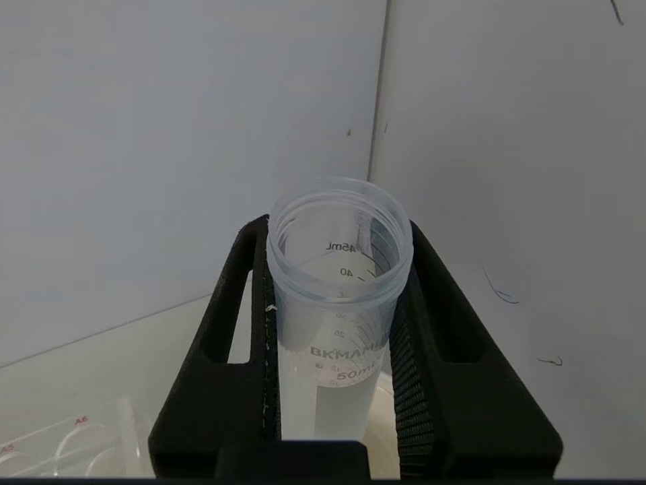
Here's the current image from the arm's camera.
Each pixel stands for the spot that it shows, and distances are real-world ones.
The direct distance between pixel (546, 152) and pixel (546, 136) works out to 0.6cm.
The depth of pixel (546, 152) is 18.0cm.
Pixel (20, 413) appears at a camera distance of 28.7cm.
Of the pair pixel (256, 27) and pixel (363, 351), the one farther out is pixel (256, 27).
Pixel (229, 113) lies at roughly 25.0cm from the camera.
